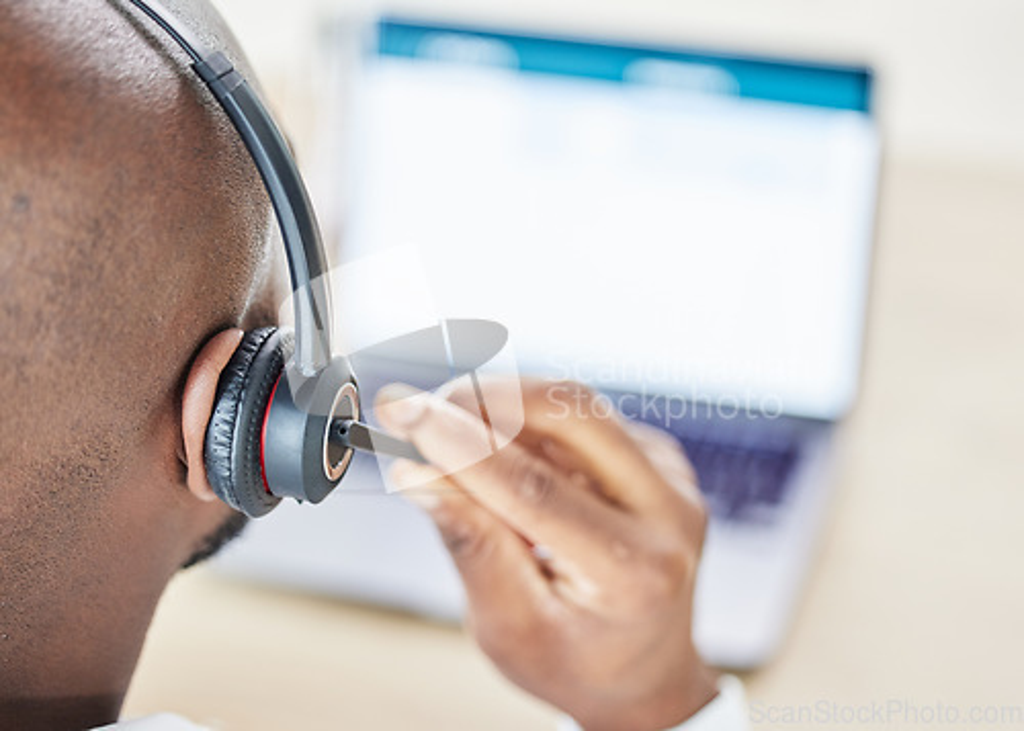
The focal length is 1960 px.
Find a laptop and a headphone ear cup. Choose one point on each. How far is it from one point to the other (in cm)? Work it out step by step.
Laptop: at (613, 283), depth ≈ 116.5 cm
Headphone ear cup: at (244, 422), depth ≈ 60.8 cm
Offset in the image plane ≈ 15.8 cm
Depth offset = 116.5 − 60.8 = 55.7 cm
Straight-line distance = √(offset in the image plane² + depth offset²) = √(15.8² + 55.7²) = 57.9 cm
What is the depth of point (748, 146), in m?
1.149
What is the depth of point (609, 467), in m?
0.738
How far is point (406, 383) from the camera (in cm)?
69.6
